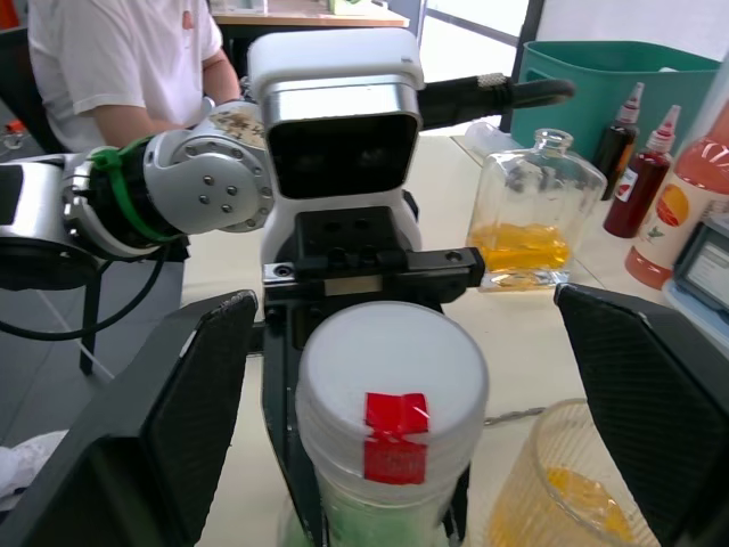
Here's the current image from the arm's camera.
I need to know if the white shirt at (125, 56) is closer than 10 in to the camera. no
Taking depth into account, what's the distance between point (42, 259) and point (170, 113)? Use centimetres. 82.3 cm
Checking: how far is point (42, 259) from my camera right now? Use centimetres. 24.4 cm
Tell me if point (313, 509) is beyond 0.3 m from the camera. no
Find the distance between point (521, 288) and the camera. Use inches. 16.6 in
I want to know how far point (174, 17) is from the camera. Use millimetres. 926 mm
